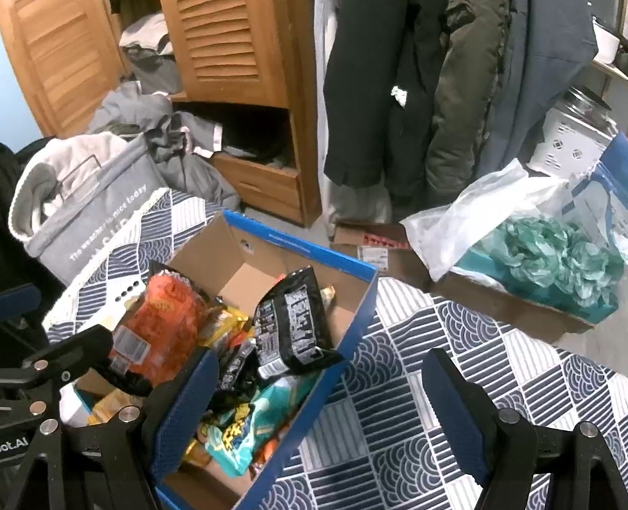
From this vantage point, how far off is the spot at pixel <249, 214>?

108.9 cm

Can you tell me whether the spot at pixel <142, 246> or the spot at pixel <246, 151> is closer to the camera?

the spot at pixel <142, 246>

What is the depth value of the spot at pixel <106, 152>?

53.9 cm

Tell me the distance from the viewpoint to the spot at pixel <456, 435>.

7.1 cm

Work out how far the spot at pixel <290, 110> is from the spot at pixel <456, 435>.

74.9 cm

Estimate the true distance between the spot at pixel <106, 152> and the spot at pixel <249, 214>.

59.9 cm

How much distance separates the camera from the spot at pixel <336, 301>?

40.5 cm

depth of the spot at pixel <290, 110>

69.4 cm

